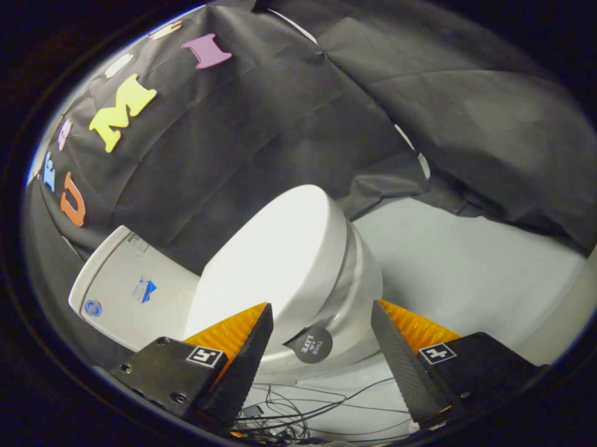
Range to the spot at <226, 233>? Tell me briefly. I'd say 101.8 centimeters.
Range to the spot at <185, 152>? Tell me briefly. I'd say 73.7 centimeters.
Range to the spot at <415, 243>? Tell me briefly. I'd say 62.3 centimeters.
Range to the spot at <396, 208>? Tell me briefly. I'd say 84.1 centimeters.
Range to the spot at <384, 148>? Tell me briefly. I'd say 82.6 centimeters.
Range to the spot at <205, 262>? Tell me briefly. I'd say 106.5 centimeters.
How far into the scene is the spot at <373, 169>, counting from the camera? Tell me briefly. 92.1 centimeters or so.
